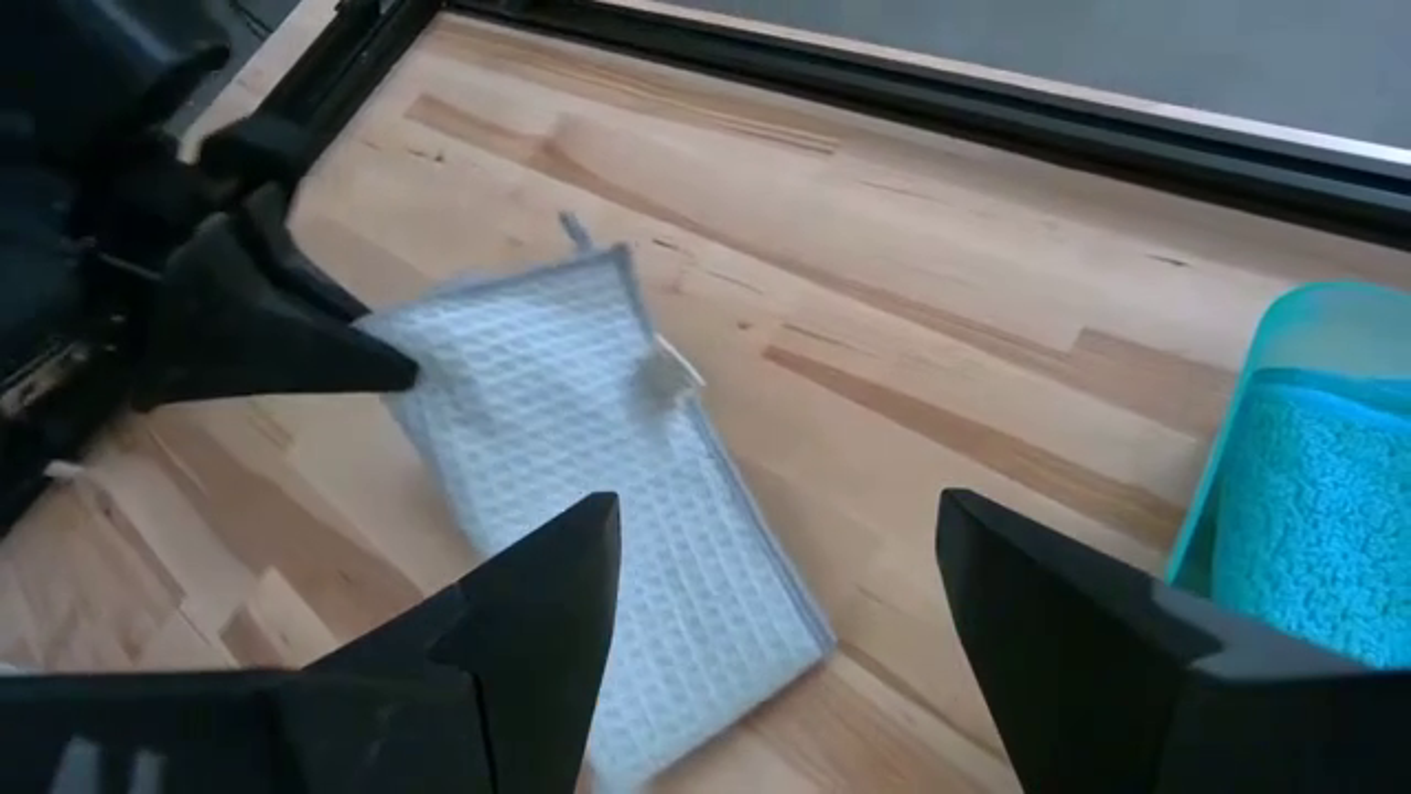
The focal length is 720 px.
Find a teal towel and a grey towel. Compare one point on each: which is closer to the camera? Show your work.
Teal towel: at (1323, 508), depth ≈ 19.9 cm
Grey towel: at (598, 444), depth ≈ 28.0 cm
Depths: 19.9 < 28.0
Answer: teal towel
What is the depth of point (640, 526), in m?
0.289
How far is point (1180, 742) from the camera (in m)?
0.058
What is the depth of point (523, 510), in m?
0.266
